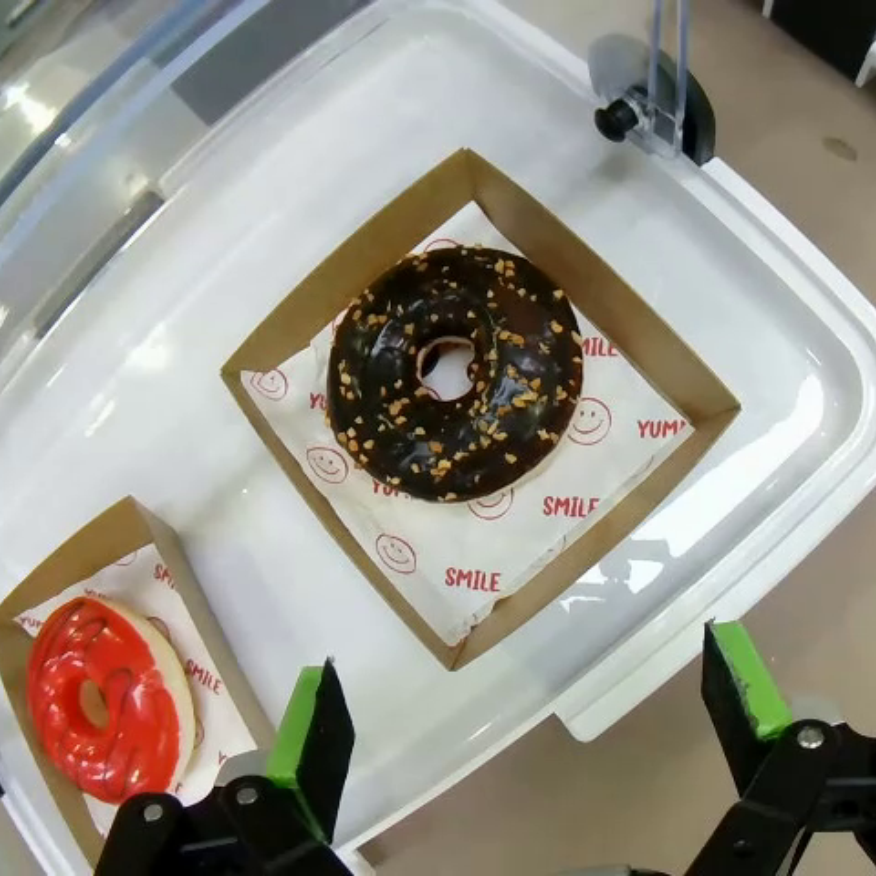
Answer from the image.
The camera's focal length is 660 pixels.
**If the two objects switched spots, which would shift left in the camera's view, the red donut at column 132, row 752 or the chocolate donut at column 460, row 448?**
The chocolate donut.

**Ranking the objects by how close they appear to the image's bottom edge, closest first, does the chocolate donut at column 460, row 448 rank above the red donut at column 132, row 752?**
No.

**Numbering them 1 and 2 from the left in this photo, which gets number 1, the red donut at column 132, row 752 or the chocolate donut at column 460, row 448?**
The red donut.

